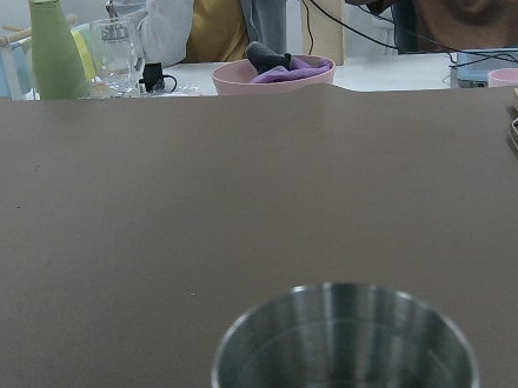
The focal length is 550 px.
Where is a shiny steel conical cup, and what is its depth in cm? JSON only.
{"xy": [337, 363], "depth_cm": 12.3}
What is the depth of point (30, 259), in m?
0.369
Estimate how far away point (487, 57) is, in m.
1.104
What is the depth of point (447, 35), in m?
1.602
